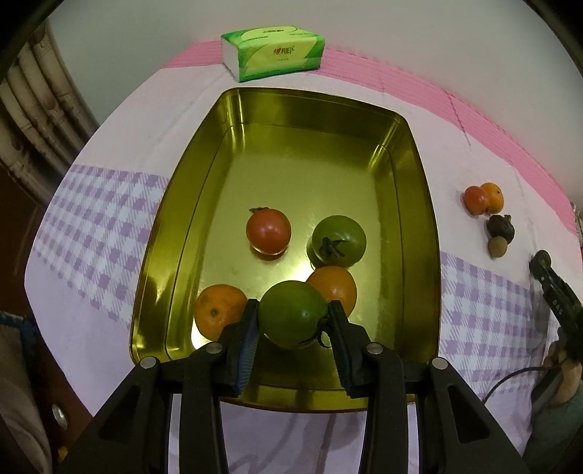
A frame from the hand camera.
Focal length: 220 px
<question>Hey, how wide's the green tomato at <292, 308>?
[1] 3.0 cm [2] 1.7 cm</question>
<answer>1</answer>
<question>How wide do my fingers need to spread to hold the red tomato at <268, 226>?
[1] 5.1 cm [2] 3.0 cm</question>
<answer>2</answer>
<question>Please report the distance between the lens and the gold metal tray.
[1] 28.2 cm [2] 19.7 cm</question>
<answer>2</answer>
